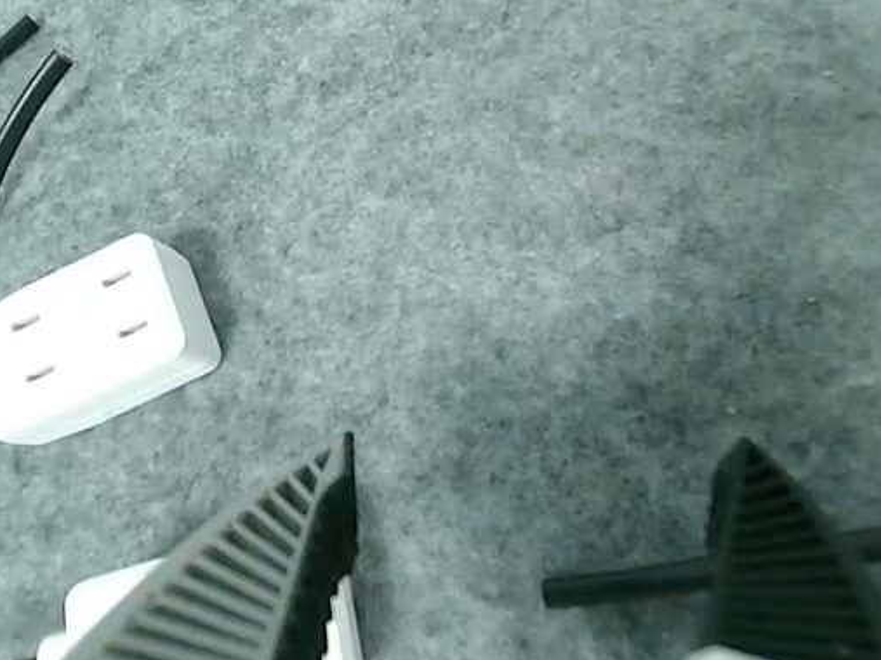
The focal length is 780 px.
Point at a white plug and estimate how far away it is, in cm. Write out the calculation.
Pixel: (110, 332)
Edge pixels: (43, 276), (110, 417)
Span in pixels = √((110 - 43)² + (417 - 276)²) = 156 px
Actual span ≈ 3.3 cm
Distance from the camera = focal length × actual span / span in pixels = 780 × 3.3 / 156 = 16.5 cm
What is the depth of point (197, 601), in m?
0.09
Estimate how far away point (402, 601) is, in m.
0.15
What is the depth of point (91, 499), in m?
0.17
